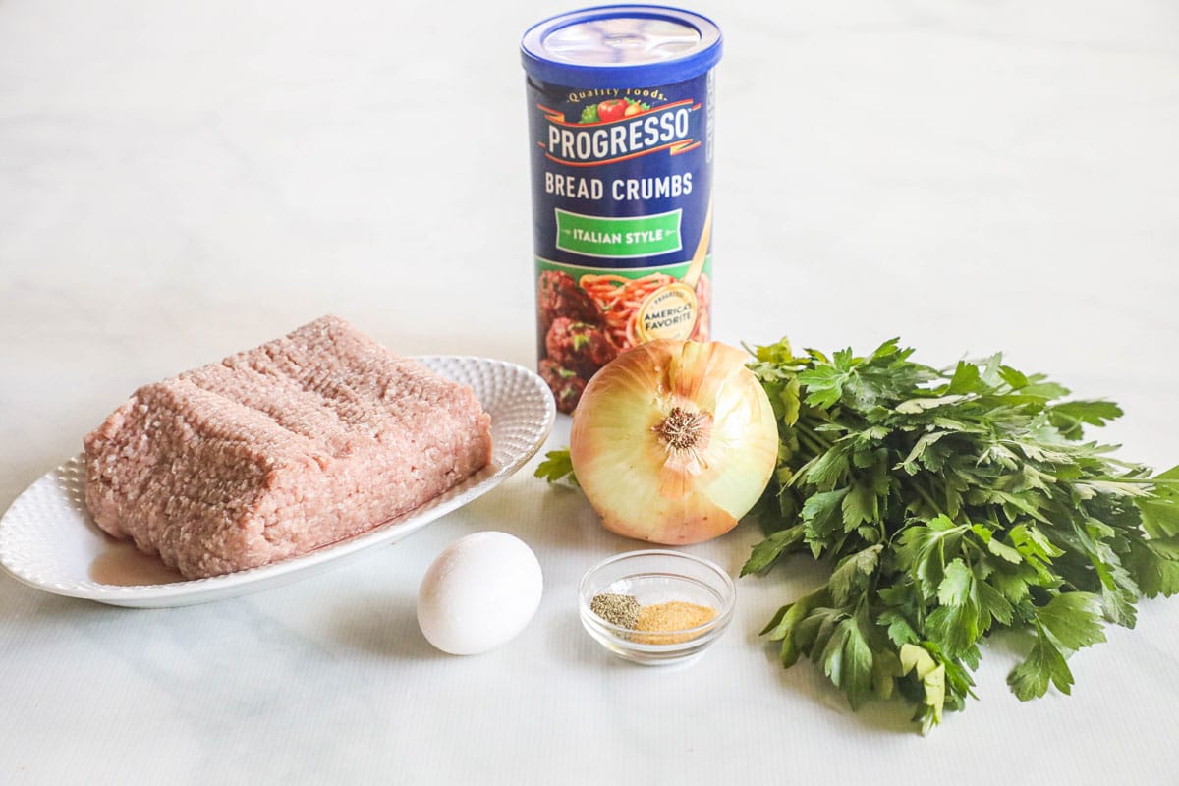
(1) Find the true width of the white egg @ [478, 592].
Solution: Around 4.4cm, I'd say.
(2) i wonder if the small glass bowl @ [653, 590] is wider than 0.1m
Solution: No.
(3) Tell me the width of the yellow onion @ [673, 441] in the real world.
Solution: About 9.4cm.
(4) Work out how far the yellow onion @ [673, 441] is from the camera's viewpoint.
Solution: Somewhere near 76.8cm.
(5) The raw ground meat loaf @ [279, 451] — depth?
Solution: I'd say 74.6cm.
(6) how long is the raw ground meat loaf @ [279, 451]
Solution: It measures roughly 17.0cm.
